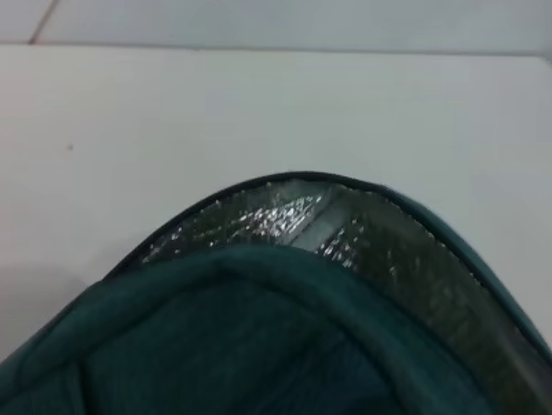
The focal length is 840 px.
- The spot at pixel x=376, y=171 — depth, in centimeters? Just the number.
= 59.7
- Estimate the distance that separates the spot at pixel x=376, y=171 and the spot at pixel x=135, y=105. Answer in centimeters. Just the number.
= 19.3
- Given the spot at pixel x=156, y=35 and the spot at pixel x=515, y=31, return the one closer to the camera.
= spot at pixel x=156, y=35
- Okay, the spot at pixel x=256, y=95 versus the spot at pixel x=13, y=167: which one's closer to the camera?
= spot at pixel x=13, y=167
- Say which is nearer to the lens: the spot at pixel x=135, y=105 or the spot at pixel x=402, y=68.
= spot at pixel x=135, y=105
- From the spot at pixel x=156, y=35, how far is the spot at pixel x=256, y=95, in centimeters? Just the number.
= 8.4
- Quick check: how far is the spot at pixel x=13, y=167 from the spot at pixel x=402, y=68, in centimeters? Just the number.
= 38.2
